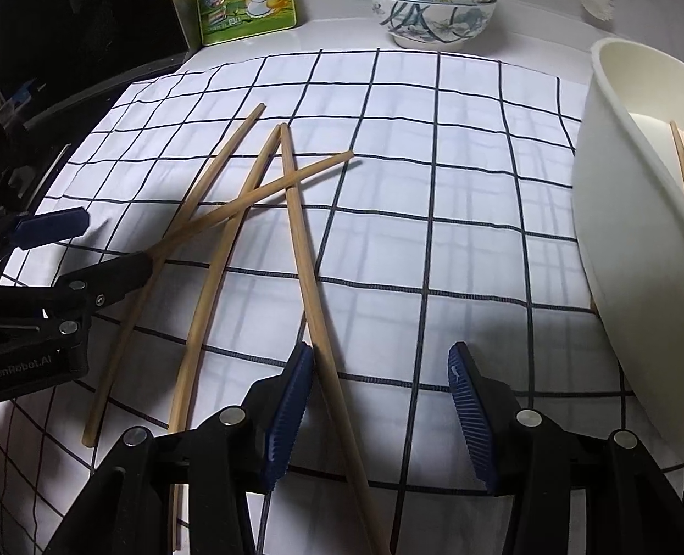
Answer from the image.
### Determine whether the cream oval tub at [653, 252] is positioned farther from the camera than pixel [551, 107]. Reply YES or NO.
NO

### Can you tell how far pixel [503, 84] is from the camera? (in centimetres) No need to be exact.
It's about 19 centimetres away.

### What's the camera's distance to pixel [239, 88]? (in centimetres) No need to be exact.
I'd say 23 centimetres.

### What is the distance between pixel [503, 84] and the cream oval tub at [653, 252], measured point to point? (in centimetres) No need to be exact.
My estimate is 19 centimetres.

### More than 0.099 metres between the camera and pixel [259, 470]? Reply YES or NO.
NO

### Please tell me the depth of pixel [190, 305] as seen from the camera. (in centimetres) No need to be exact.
The depth is 15 centimetres.

